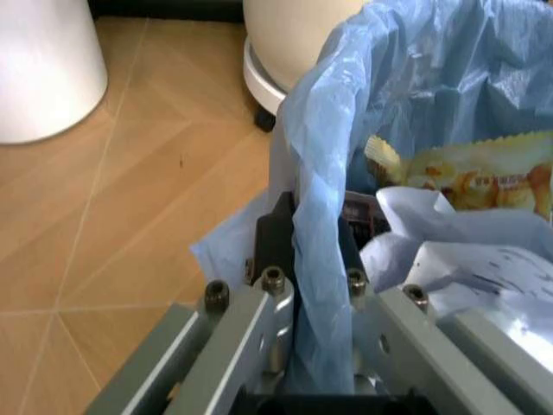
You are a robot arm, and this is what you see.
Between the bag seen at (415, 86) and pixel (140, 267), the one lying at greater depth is pixel (140, 267).
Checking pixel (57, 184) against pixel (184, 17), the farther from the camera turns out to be pixel (184, 17).
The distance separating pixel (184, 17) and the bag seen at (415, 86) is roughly 41.4 inches.
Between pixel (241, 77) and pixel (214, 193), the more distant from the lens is pixel (241, 77).
